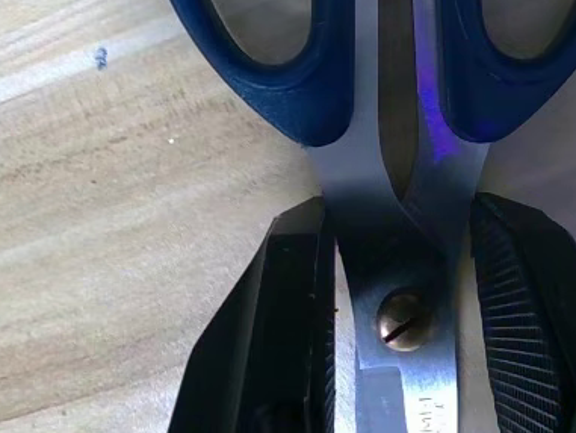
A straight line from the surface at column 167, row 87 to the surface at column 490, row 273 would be 6 cm long.
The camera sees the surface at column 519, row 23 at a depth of 9 cm.
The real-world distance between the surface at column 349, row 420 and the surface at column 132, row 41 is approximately 8 cm.
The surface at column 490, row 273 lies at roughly 9 cm from the camera.
